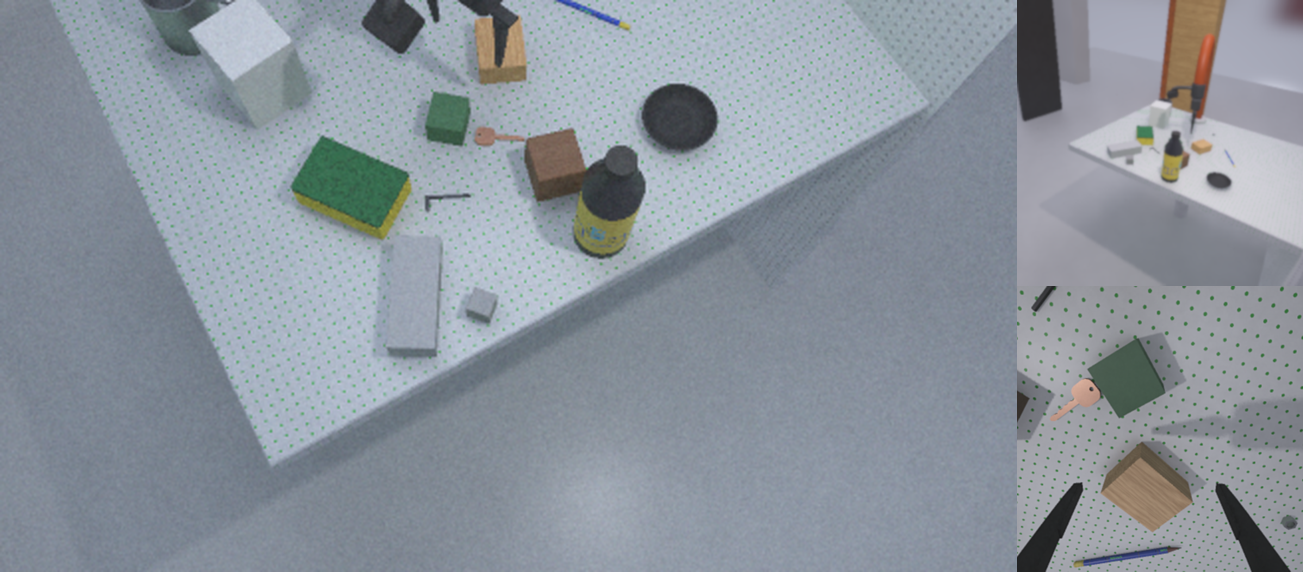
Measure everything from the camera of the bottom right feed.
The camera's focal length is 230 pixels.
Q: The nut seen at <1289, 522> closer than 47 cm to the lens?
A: yes
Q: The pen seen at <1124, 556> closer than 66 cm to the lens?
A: yes
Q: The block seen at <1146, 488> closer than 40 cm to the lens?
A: yes
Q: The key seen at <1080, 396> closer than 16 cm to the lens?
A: no
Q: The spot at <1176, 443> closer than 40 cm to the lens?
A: yes
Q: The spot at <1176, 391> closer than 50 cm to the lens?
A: yes
